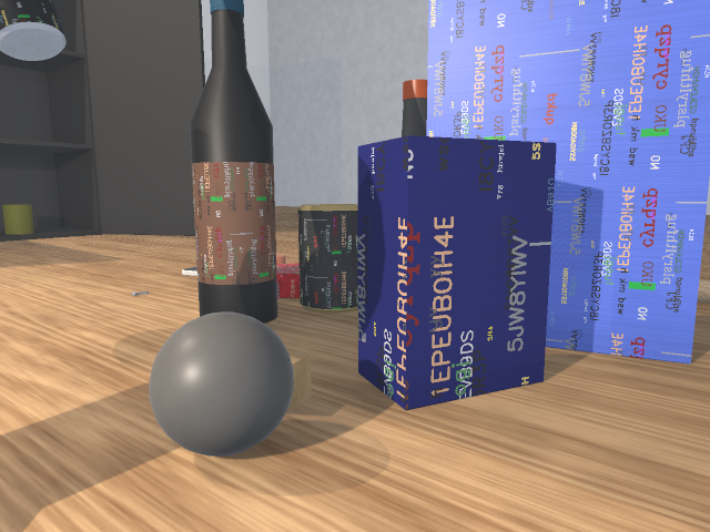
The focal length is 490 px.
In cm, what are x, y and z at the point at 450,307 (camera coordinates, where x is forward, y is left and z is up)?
(28.4, -5.5, -2.4)

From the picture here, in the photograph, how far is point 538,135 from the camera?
14.78 inches

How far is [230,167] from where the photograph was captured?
43.5cm

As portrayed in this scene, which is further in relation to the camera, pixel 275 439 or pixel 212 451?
pixel 275 439

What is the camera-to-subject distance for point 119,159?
56.13 inches

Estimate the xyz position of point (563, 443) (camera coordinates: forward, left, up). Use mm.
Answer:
(244, -103, -88)

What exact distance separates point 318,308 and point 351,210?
0.106m

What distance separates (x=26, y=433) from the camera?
0.256 m

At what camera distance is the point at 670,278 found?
0.352m

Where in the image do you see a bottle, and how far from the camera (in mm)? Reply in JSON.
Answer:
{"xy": [233, 180], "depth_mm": 438}

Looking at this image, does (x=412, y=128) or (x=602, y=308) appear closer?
(x=602, y=308)

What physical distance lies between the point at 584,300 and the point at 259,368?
0.272 m

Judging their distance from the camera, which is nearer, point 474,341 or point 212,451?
point 212,451

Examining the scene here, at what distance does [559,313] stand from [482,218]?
149 mm

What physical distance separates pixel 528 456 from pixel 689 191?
9.10 inches

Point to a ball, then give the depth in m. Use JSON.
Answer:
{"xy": [221, 384], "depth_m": 0.205}

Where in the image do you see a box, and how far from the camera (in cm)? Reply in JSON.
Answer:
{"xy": [453, 265], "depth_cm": 28.1}

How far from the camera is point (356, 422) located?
0.876 feet

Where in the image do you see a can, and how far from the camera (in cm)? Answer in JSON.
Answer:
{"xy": [328, 257], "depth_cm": 49.6}

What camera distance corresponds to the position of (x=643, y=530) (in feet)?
0.596

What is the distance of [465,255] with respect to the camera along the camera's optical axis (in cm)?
28.3
